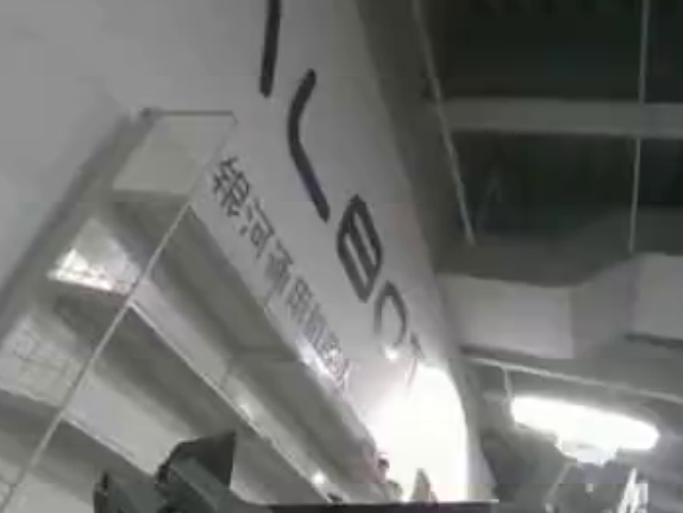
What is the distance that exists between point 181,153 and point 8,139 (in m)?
0.480

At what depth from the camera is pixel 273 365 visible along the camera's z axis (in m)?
2.949

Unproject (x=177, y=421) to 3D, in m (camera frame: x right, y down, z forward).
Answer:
(-0.653, 0.656, 2.528)

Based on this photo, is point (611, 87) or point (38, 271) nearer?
point (38, 271)

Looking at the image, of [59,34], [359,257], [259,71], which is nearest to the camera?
[59,34]

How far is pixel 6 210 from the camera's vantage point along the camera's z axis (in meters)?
1.739

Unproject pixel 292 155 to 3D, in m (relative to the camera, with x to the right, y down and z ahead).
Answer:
(-0.225, -0.453, 2.981)

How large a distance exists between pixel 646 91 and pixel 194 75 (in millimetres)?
2708

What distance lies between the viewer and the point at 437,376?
5.500m

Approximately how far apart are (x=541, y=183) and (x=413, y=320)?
5.238 ft

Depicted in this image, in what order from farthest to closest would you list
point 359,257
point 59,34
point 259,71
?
point 359,257 → point 259,71 → point 59,34

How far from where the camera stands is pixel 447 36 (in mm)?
4287

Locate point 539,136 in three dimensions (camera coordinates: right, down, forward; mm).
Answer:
(1454, -879, 4844)

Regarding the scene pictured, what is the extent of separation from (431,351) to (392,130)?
2.082 m

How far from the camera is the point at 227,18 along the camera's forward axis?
2441mm

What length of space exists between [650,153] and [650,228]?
0.612 metres

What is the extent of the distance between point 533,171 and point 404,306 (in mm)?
1621

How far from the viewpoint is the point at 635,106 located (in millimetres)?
3786

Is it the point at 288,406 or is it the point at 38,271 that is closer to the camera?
the point at 38,271

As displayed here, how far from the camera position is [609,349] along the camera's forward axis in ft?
19.642

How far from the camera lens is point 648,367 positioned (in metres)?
5.798

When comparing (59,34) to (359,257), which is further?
(359,257)

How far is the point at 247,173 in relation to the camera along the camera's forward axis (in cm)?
268.8
